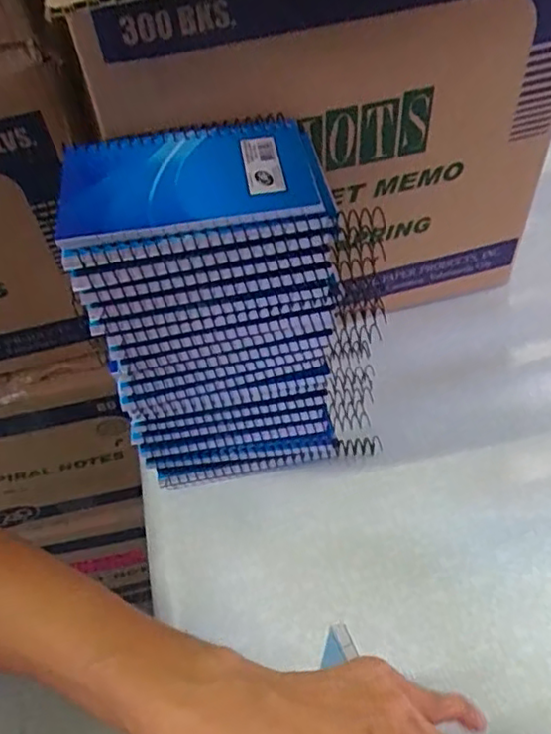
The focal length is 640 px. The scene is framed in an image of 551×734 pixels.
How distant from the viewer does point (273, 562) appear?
1.339 ft

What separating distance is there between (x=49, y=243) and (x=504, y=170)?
0.373 m

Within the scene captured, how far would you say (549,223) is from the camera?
599 mm

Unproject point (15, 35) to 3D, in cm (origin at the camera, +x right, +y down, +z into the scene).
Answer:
(-16.9, -21.6, 41.3)

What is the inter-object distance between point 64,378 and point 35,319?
7.7 cm

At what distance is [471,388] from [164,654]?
30.9cm

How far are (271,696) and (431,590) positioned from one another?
0.164 meters

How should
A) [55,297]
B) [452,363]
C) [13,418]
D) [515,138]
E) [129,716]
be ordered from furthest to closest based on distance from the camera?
[13,418]
[55,297]
[452,363]
[515,138]
[129,716]

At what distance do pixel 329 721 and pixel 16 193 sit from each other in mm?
438

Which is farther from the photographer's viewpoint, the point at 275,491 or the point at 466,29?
the point at 275,491

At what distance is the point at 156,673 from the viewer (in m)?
0.272

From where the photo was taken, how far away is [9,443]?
2.348 feet

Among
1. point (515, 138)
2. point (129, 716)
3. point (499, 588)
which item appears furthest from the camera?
point (515, 138)

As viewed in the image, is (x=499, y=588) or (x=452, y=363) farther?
(x=452, y=363)

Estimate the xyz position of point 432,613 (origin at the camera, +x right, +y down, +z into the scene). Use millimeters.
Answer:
(94, 148, 387)

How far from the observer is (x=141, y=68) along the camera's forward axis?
340 mm

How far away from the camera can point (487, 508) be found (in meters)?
0.420

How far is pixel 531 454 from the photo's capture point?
1.472ft

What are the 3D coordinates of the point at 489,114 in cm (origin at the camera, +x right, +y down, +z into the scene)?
(13.8, -16.4, 41.2)

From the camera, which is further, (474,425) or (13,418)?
(13,418)

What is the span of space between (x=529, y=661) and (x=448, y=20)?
14.32 inches

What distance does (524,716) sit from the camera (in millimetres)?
350

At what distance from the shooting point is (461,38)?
36.1cm
